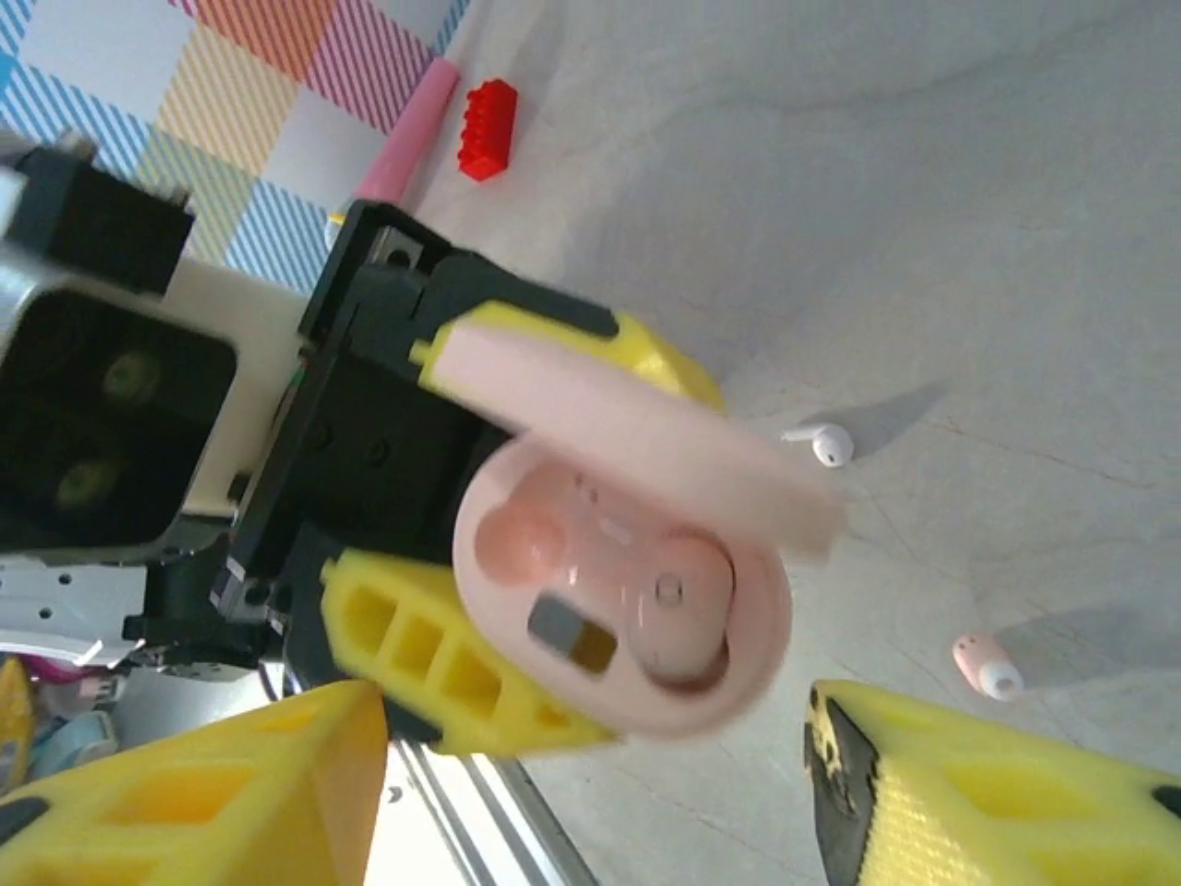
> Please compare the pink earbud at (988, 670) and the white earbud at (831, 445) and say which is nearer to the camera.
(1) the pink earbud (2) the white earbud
(1)
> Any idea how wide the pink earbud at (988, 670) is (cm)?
1.5 centimeters.
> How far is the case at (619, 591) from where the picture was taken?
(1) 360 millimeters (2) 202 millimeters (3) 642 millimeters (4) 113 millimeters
(4)
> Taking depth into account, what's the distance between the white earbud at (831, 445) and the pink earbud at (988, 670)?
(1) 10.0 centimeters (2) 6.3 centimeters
(1)
